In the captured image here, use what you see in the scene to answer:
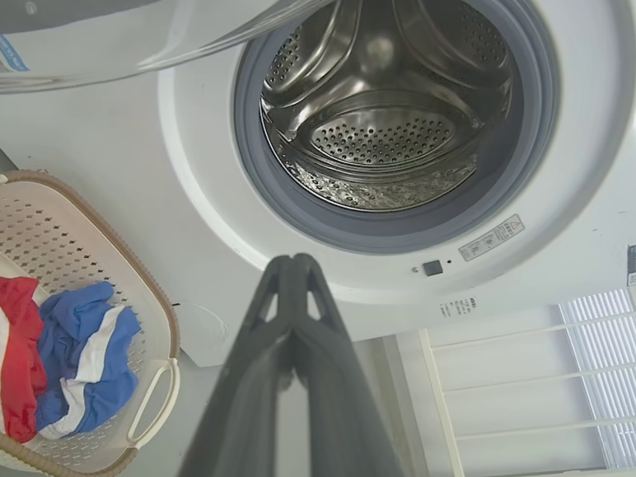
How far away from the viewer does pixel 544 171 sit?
0.454m

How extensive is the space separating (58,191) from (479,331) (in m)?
1.881

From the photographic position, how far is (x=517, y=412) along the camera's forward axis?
6.041 feet

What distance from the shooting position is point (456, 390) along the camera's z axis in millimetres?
1962

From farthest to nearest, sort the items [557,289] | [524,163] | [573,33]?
1. [557,289]
2. [524,163]
3. [573,33]

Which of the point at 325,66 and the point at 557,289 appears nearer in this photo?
the point at 557,289

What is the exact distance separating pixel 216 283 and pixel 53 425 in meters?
0.260

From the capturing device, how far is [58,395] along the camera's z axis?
0.429m

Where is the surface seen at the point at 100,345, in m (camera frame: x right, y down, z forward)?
(-0.241, 0.119, 0.442)

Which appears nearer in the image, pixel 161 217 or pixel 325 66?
pixel 161 217

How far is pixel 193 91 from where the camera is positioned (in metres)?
0.446

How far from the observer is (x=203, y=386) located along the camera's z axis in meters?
0.773

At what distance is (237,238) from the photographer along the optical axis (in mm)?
554

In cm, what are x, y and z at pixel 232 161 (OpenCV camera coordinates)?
(-10.5, -9.4, 49.3)

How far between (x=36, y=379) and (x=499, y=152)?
56.9 cm

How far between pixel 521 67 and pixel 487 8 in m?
0.064

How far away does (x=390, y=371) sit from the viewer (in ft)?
6.356

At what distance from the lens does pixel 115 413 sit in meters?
0.452

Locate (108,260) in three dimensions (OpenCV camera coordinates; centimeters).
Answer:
(-26.6, 2.8, 50.6)

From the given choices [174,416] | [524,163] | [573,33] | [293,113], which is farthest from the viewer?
[293,113]

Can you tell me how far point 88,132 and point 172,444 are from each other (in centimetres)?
51.3

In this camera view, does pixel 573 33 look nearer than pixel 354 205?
Yes

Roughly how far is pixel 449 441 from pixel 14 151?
2073 millimetres
